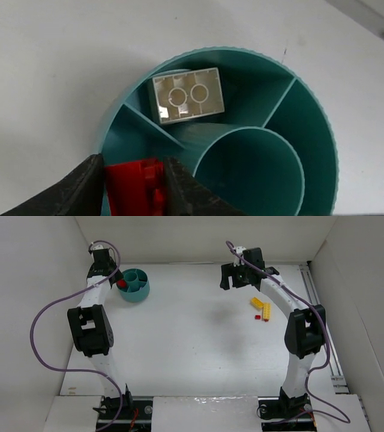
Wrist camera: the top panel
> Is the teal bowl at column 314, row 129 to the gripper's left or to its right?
Right.
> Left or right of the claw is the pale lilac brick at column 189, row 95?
Right.
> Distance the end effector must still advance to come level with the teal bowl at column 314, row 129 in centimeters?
5.1 cm.
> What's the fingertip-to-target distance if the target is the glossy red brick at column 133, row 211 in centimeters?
2.1 cm.
